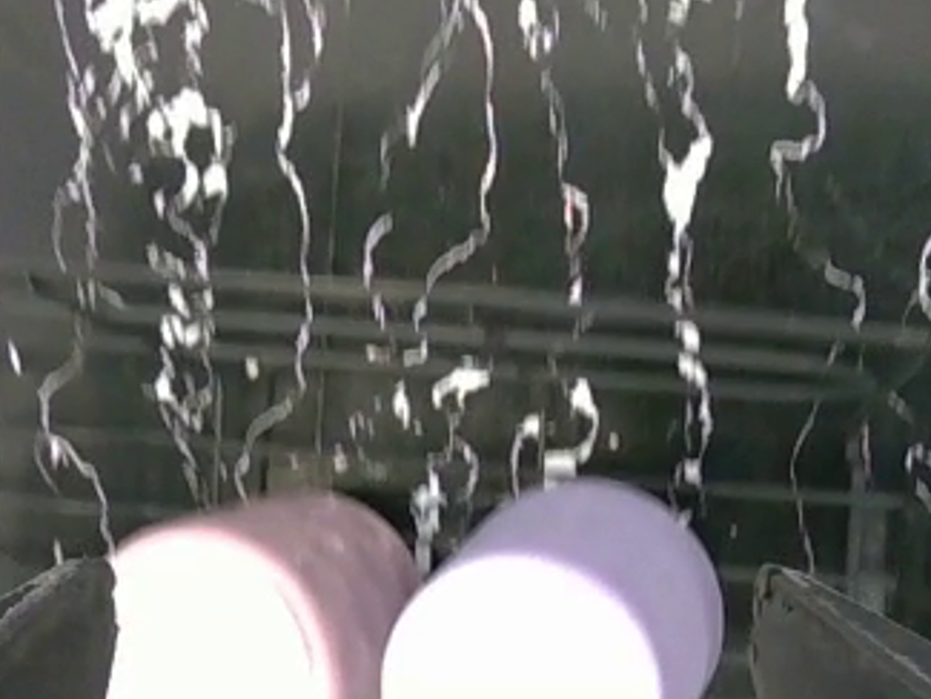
the pink cup @ (259, 608) depth (from camera)	29.8 centimetres.
the pink cup @ (259, 608) sideways correction	4.5 centimetres left.
